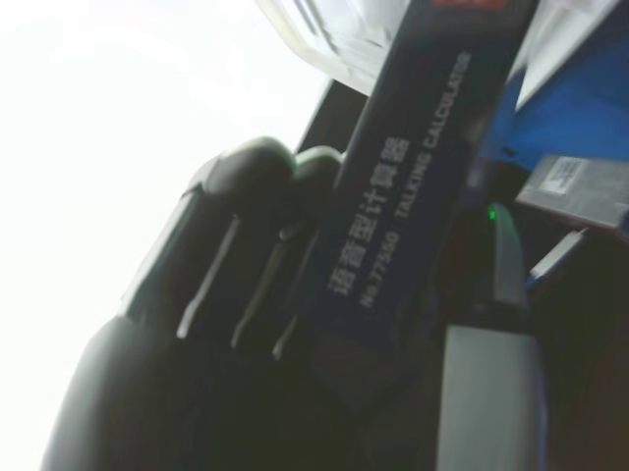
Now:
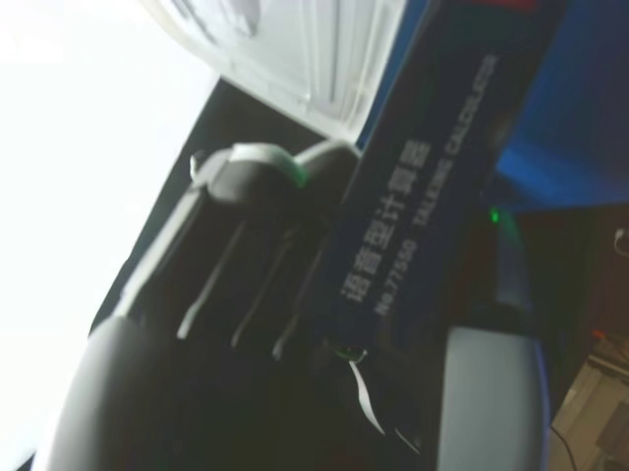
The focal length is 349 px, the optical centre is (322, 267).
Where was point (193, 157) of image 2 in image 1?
hidden
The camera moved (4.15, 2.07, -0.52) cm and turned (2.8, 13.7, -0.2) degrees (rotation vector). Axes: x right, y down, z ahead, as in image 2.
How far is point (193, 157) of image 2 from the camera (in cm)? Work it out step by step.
Same point in image 1: hidden, so can't triangulate
Estimated depth ≈ 42.6 cm
